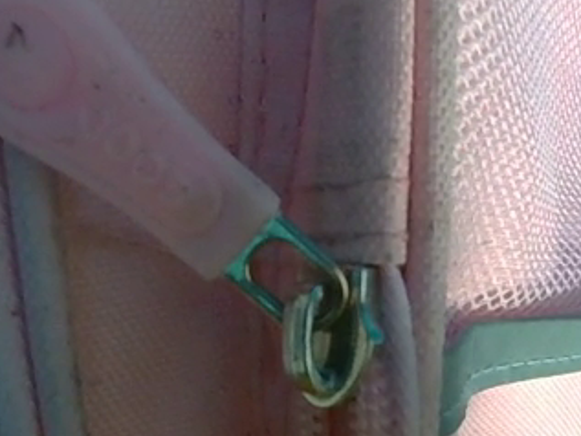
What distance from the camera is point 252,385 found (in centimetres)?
8.3

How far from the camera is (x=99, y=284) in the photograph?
0.075 metres

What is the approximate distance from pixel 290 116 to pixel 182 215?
0.020 metres

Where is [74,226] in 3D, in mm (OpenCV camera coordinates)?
(-21, 1, 72)

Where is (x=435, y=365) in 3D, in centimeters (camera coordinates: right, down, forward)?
(1.5, 1.5, 7.1)

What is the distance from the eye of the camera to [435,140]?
2.80 inches

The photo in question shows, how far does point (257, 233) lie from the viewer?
66 millimetres

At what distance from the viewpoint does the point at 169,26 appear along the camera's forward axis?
0.257ft

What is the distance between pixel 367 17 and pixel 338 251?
0.077 ft

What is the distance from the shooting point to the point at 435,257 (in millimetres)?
71

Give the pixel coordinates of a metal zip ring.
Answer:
(317, 334)

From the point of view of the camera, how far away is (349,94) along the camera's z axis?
0.073 meters

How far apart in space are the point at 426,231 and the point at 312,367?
0.71 inches

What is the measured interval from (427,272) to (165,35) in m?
0.037

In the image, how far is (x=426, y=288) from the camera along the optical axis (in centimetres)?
7.1
